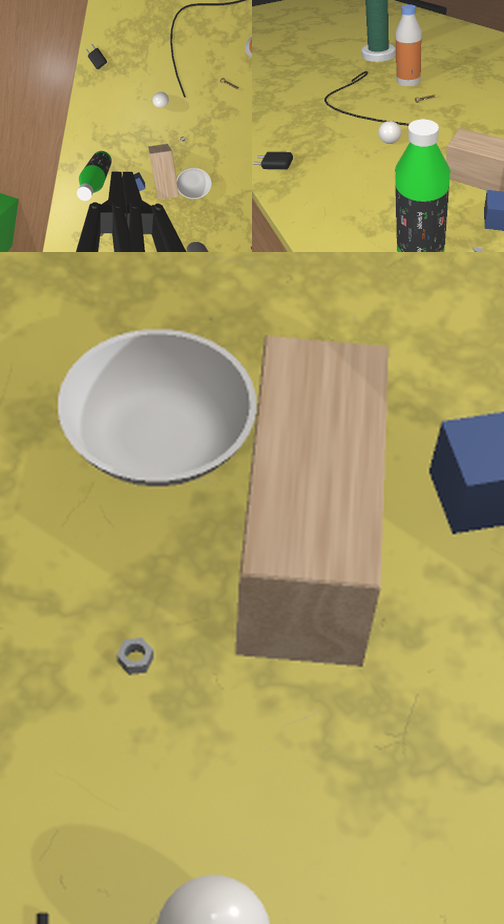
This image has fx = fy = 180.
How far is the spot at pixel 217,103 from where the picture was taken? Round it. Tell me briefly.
47 centimeters or so.
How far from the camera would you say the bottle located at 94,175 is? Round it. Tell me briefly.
Depth: 38 centimeters.
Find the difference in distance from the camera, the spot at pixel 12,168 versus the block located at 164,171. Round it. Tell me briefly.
by 101 centimeters
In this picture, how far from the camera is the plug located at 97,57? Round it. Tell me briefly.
Looks like 45 centimeters.
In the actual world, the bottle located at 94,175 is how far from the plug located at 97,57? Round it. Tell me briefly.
Approximately 29 centimeters.
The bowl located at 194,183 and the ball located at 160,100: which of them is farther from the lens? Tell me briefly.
The bowl is deeper.
